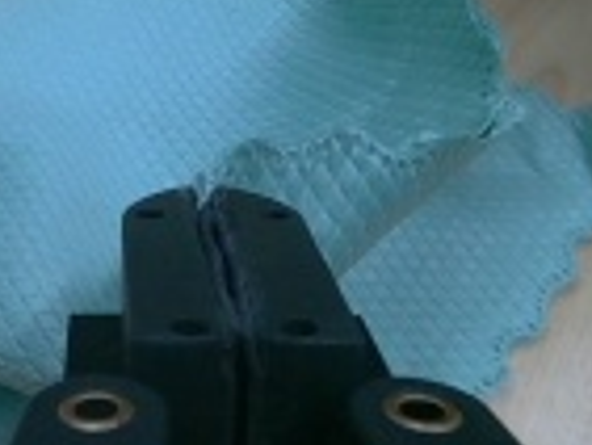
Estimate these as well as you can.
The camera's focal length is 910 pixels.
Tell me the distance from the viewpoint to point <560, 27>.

0.226m

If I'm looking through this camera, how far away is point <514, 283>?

0.179m

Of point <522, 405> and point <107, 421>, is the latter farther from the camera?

no

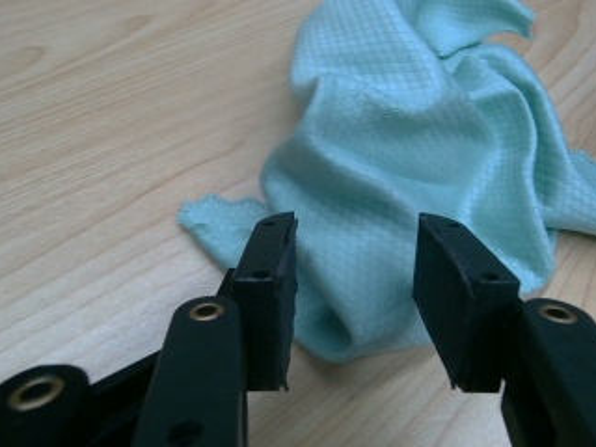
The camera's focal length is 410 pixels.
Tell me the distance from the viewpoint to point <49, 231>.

0.140m

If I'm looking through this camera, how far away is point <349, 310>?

0.098m

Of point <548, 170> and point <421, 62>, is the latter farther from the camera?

no

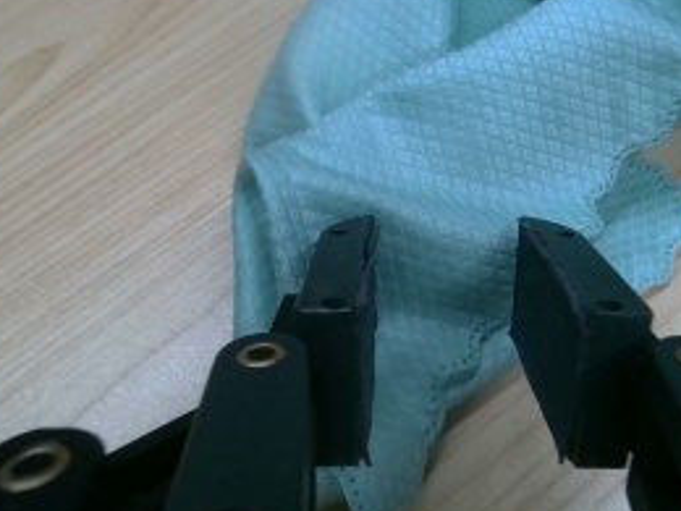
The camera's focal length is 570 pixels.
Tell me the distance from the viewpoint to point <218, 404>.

0.064m

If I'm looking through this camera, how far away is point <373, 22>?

0.117m

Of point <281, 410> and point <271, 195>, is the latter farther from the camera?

yes

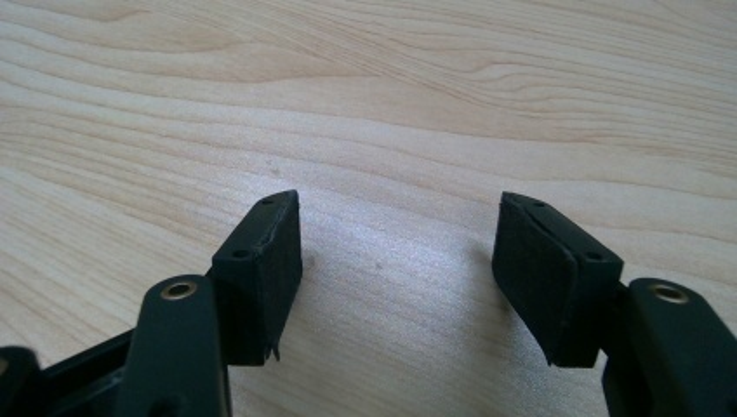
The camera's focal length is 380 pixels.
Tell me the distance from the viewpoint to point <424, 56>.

0.151m

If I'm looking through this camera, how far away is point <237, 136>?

0.130m

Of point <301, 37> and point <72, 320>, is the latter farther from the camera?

no

